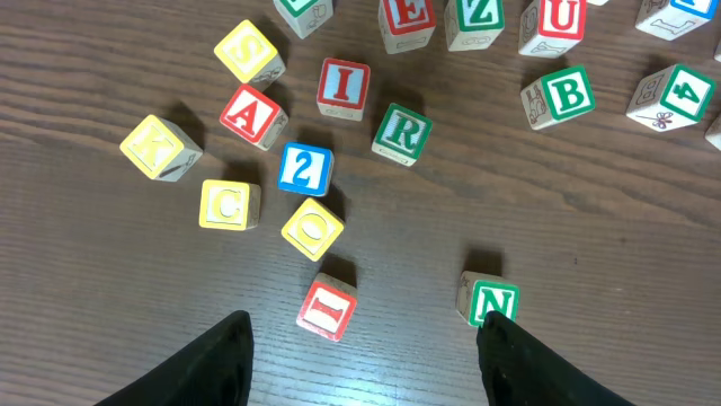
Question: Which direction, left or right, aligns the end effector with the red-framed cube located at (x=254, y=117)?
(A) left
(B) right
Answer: A

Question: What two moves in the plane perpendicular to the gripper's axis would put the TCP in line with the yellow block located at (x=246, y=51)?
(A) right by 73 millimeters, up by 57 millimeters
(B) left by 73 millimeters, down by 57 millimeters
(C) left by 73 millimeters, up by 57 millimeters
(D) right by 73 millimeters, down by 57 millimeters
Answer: C

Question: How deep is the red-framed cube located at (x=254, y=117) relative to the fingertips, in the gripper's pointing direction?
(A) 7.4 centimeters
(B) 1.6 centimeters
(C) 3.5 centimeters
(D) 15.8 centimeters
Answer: D

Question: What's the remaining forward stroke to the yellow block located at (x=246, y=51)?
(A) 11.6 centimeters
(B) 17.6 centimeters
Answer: B

